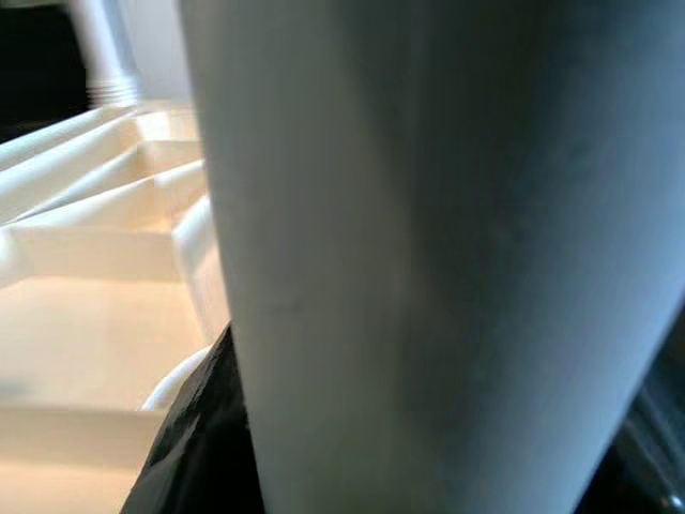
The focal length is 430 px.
### how far pixel (x=491, y=65) from pixel (x=513, y=380)
I need it in inches. Tell me briefly.
I'd say 1.5 inches.

### What is the true 3D distance from pixel (x=564, y=115) to pixel (x=364, y=322), in inches? Tell me briefly.
roughly 1.3 inches

### What's the depth of pixel (x=516, y=323) in this frame, in inches? Tell me briefly.
Estimated at 2.1 inches.

